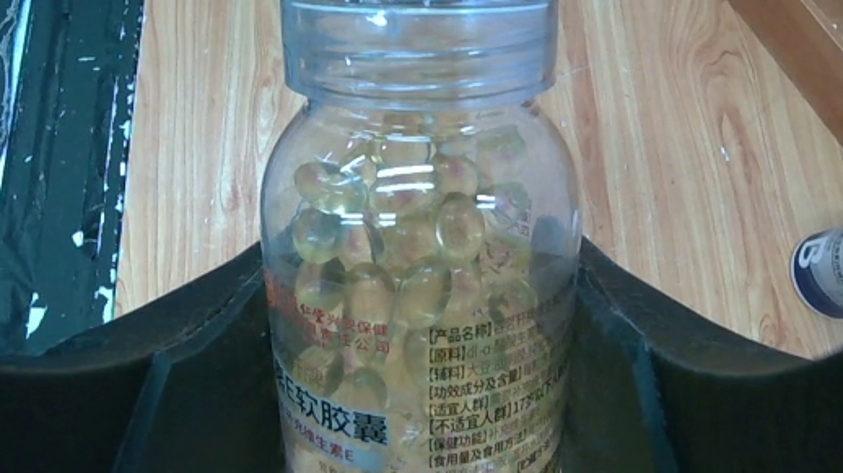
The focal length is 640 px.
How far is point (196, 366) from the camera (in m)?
0.08
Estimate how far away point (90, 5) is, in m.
0.37
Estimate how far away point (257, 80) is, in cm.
37.2
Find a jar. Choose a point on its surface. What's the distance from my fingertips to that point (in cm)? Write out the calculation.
Where the fingertips would meet: at (429, 230), depth ≈ 14.9 cm
Jar: at (420, 203), depth ≈ 7.8 cm
Ahead = object depth - fingertip depth = 7.8 - 14.9 = -7.1 cm
Right of the fingertips ≈ 0.2 cm
Down from the fingertips ≈ -1.3 cm
Straight-line distance = sqrt(ahead^2 + right^2 + down^2) = sqrt((-7.1)^2 + 0.2^2 + (-1.3)^2) = 7.2 cm
